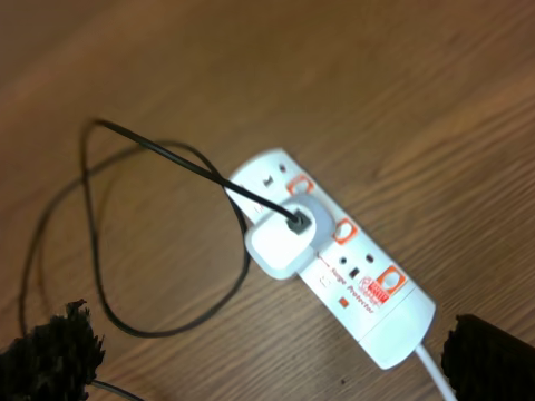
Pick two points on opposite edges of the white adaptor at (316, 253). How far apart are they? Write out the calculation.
True span ≈ 20.6 cm
Edge pixels: (235, 172), (413, 350)
Apparent span = sqrt((413 - 235)^2 + (350 - 172)^2) = 252 px
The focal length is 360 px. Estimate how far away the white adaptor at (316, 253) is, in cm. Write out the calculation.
Depth = focal length * true span / apparent span = 360 * 20.6 / 252 = 29.4 cm
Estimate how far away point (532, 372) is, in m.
0.068
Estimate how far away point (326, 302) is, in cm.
29.2
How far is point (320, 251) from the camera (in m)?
0.300
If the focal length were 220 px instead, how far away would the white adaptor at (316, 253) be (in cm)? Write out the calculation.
Depth = focal length * true span / apparent span = 220 * 20.6 / 252 = 18.0 cm
